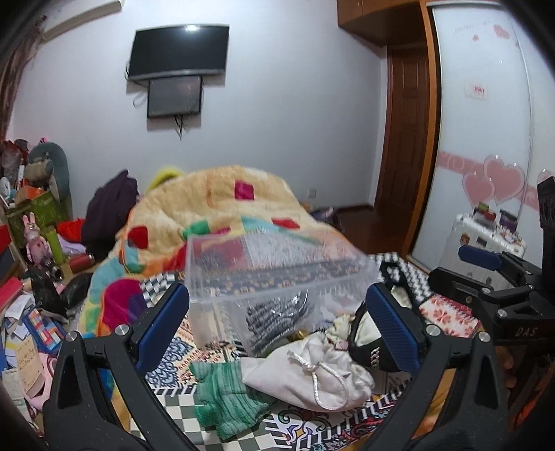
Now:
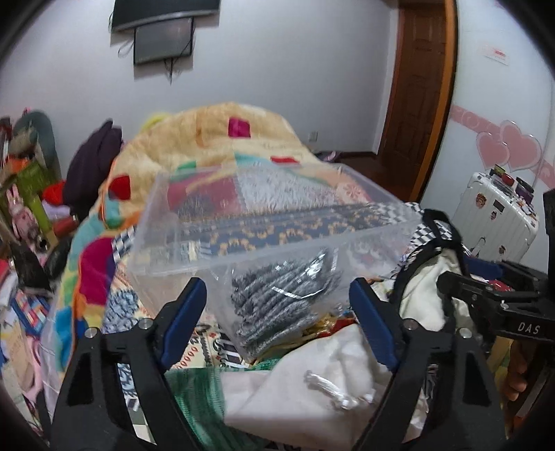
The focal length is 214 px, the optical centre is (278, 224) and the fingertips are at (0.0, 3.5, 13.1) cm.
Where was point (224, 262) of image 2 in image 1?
[238, 297]
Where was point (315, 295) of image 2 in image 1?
[295, 316]
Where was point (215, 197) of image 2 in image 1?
[227, 255]
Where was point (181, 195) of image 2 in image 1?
[198, 251]
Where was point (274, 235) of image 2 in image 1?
[274, 285]
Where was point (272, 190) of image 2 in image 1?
[272, 250]
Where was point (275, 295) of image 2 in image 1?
[272, 316]
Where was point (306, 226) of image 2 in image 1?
[298, 278]
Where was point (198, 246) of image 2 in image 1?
[217, 291]
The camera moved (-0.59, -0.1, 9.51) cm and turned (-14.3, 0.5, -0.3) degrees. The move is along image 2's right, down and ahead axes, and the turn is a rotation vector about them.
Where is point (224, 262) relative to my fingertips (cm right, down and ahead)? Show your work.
Match in image 1: (238, 297)
Lens distortion: too large to triangulate
Depth by eye ≈ 11.8 cm
Right of the camera ≈ -3.1 cm
Down from the camera ≈ 2.2 cm
From the fingertips = (right, down, depth) - fingertips = (-3.1, 2.2, 11.8) - (0.0, 3.5, 13.1) = (-3.1, -1.3, -1.3) cm
Between the fingers? maybe
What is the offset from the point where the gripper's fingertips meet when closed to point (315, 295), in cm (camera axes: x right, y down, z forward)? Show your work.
Match in image 1: (295, 316)
Lens distortion: too large to triangulate
Depth by eye ≈ 11.7 cm
Right of the camera ≈ 2.1 cm
Down from the camera ≈ 4.1 cm
From the fingertips = (right, down, depth) - fingertips = (2.1, 4.1, 11.7) - (0.0, 3.5, 13.1) = (2.1, 0.6, -1.4) cm
Between the fingers? maybe
